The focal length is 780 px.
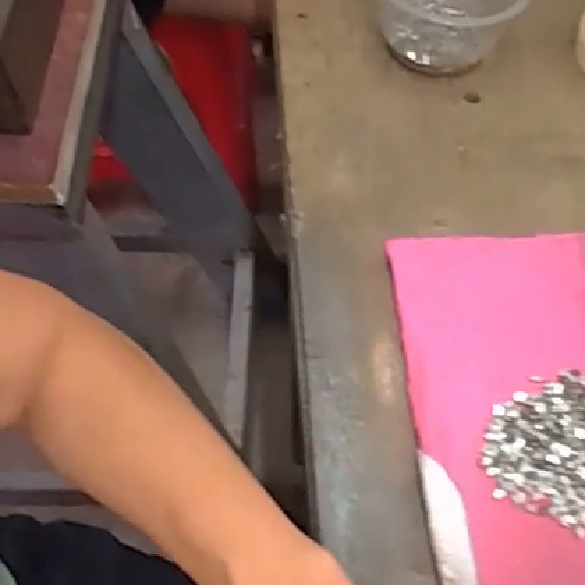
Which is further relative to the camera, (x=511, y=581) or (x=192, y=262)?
(x=192, y=262)

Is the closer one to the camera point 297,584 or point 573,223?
point 297,584

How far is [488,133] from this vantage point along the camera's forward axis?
55.6 cm

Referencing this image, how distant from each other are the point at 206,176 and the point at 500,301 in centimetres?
54.4

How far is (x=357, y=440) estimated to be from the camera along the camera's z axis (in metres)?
0.437

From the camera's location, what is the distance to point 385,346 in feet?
1.530

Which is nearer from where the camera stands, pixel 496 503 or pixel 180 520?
pixel 180 520

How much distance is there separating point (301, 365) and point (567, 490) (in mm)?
166

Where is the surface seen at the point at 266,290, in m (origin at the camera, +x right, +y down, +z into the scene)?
(-0.039, -0.002, 1.278)

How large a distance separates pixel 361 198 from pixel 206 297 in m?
0.775

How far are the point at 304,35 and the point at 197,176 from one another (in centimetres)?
36.1

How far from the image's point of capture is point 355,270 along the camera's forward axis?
0.495 m

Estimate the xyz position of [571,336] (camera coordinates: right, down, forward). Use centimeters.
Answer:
(16.5, 2.6, 44.9)

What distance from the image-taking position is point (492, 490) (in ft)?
1.331

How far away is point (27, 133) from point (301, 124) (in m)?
0.203

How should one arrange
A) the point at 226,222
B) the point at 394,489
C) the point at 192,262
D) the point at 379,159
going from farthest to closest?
the point at 192,262
the point at 226,222
the point at 379,159
the point at 394,489

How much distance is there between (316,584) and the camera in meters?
0.340

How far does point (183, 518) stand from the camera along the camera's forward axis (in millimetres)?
360

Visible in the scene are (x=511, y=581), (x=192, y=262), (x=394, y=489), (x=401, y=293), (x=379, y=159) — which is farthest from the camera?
(x=192, y=262)

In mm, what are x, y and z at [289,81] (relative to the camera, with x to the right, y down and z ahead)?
(-1, -152, 579)

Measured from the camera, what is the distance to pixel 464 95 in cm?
57.5

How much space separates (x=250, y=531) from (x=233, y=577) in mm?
22

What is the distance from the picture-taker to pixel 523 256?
1.577ft
